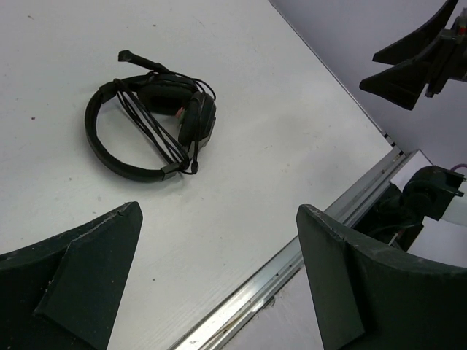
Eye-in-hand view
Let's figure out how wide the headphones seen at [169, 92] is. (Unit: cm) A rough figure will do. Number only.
17
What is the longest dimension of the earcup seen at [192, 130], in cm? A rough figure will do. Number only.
7
